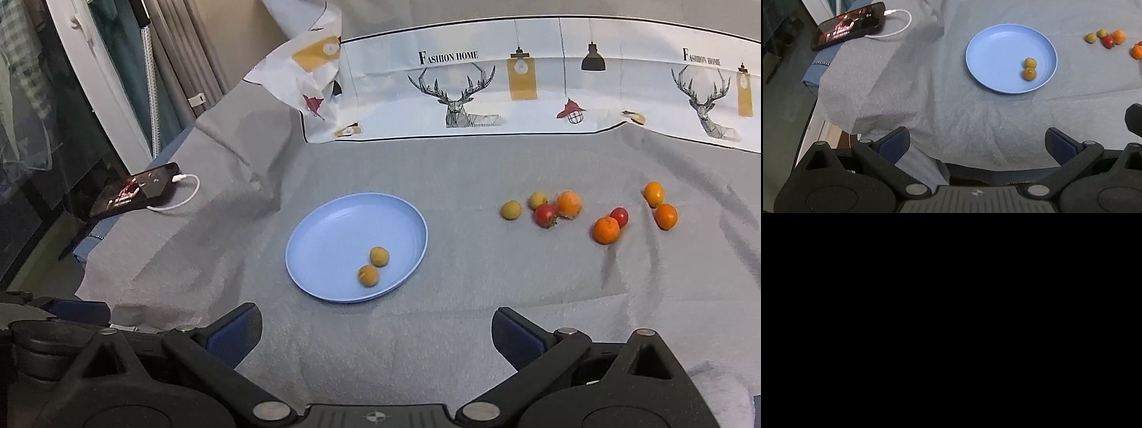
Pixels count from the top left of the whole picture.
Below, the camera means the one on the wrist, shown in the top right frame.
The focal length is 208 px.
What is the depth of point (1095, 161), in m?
0.076
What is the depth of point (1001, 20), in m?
0.535
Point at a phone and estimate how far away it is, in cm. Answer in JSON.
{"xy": [848, 25], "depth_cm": 30.9}
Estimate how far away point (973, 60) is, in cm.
43.9
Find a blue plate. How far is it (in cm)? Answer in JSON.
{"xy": [993, 54], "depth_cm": 45.4}
